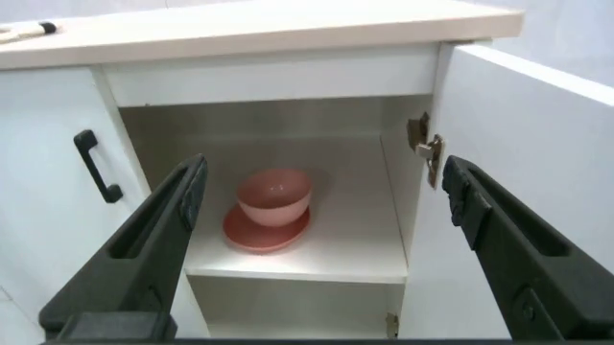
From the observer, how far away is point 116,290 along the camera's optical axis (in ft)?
0.215

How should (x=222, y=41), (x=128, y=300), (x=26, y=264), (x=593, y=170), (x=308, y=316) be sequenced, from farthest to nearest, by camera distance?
(x=308, y=316), (x=26, y=264), (x=222, y=41), (x=593, y=170), (x=128, y=300)

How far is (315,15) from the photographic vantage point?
1.235 feet

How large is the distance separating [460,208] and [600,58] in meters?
1.071

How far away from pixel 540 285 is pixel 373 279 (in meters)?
0.447

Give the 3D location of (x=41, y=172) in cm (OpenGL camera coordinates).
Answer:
(-35.8, 0.2, -42.1)

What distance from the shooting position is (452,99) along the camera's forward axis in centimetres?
28.4

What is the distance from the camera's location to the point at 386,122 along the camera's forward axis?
2.431ft

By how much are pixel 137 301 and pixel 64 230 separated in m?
0.533

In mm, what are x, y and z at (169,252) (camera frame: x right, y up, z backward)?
(-38, -22, -88)

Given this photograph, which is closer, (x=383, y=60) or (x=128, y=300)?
(x=128, y=300)

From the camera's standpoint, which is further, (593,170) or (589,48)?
(589,48)

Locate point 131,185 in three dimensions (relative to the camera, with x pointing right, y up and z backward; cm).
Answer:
(-23.3, -1.5, -41.9)

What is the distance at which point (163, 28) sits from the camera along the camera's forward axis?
14.76 inches

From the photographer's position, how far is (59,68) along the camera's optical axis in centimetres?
32.9

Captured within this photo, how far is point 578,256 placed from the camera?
0.074 m

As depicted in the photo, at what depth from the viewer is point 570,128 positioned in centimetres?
16.1

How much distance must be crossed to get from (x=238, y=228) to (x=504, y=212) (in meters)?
0.524

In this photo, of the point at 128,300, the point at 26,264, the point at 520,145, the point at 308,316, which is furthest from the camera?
the point at 308,316

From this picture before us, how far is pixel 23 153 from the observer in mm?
407

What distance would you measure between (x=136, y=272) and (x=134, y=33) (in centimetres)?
37.9

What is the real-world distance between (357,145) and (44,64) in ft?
2.092

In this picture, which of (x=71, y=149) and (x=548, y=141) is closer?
(x=548, y=141)
